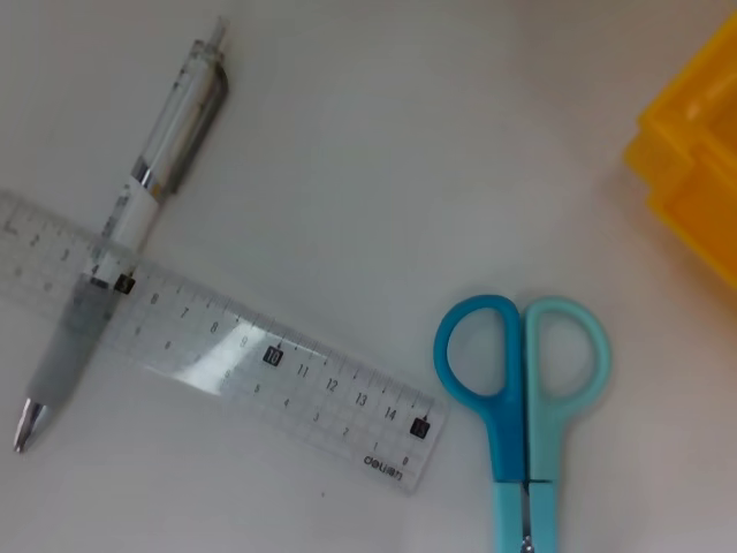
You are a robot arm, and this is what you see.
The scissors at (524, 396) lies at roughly 8.1 inches from the camera.
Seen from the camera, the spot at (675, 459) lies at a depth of 8.0 inches.
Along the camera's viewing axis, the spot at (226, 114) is 9.0 inches out.
